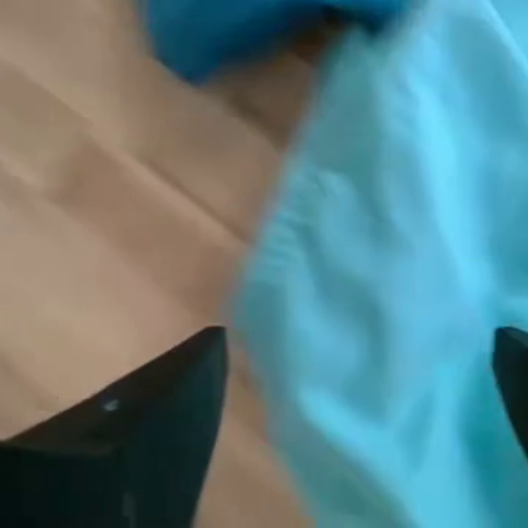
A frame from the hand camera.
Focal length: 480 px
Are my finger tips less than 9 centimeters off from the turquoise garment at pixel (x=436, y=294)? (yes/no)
yes
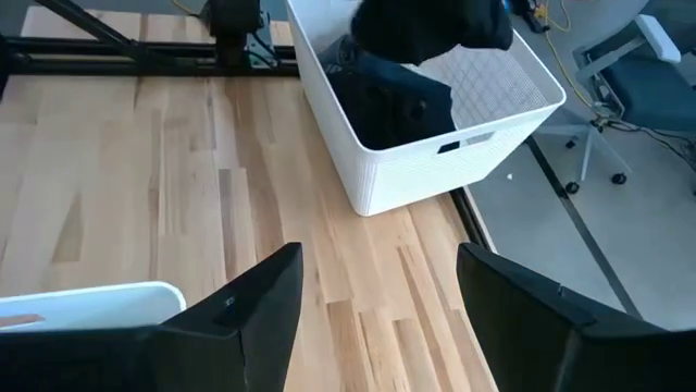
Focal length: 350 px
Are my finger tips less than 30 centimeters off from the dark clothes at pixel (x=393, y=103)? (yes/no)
no
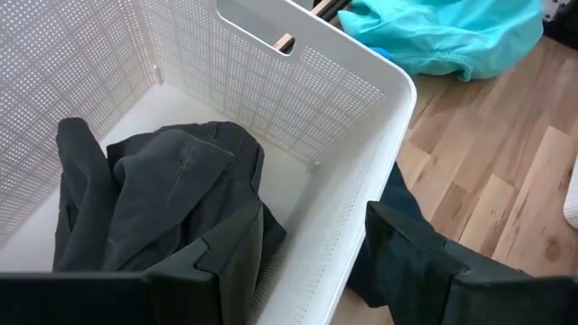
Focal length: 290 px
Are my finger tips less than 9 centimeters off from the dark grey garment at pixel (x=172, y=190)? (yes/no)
no
